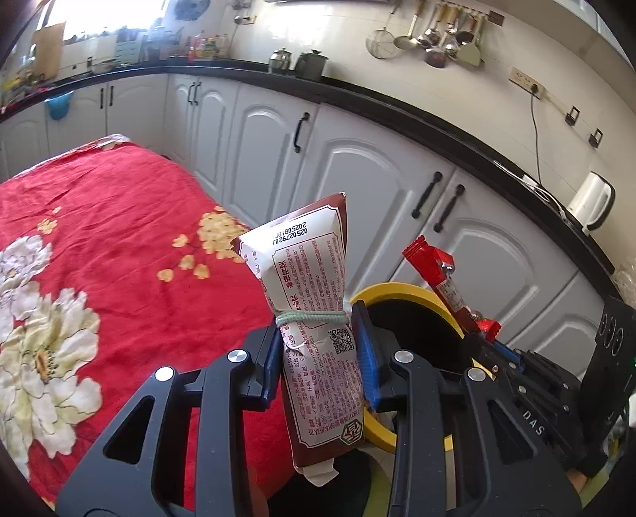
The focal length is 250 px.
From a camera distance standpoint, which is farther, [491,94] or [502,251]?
[491,94]

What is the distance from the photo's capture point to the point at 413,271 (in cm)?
61.1

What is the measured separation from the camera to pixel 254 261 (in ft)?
0.334

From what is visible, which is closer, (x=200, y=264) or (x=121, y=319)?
(x=121, y=319)

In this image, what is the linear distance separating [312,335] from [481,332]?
14.7 centimetres

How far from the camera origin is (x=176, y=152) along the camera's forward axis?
48.94 inches

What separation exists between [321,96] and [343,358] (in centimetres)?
65.4

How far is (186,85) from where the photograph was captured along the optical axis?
3.084 feet

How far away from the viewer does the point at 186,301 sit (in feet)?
0.656

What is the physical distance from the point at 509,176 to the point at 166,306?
1.910 feet

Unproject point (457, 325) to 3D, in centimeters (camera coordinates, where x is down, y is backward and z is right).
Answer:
(12.4, -35.9, 24.0)

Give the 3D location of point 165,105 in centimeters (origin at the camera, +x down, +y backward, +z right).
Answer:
(-94.1, -112.2, -97.1)

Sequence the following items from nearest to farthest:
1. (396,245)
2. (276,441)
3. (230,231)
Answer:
1. (276,441)
2. (230,231)
3. (396,245)

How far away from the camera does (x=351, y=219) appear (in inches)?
26.59

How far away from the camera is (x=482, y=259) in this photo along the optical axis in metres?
0.479

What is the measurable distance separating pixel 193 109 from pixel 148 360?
49.69 inches

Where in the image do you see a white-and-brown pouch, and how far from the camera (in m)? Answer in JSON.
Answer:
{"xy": [315, 384], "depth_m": 0.086}

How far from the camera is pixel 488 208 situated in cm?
43.0
